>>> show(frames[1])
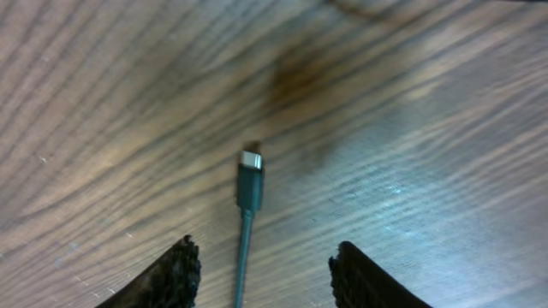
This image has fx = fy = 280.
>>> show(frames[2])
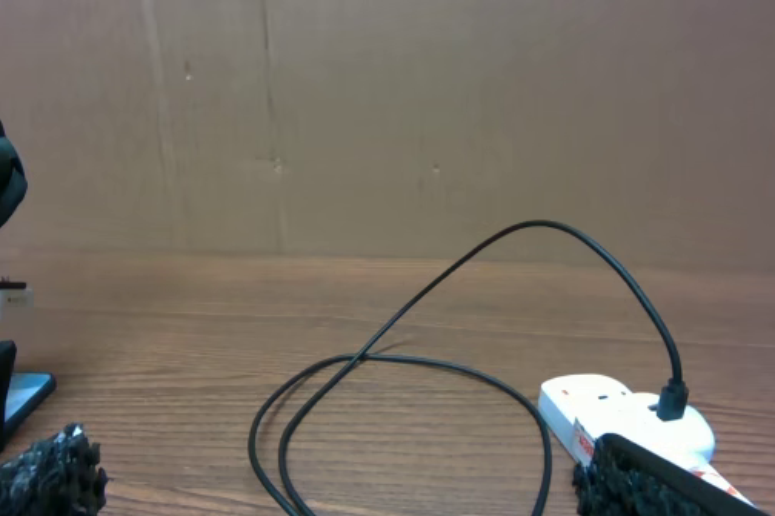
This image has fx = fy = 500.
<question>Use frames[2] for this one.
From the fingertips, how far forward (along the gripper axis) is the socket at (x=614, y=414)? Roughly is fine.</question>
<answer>17 centimeters</answer>
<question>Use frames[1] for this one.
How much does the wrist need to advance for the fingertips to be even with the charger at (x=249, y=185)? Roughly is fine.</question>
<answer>4 centimeters</answer>
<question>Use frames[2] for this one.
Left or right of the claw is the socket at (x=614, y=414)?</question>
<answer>right</answer>
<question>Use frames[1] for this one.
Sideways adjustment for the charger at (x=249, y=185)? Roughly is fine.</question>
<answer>left by 1 centimeter</answer>
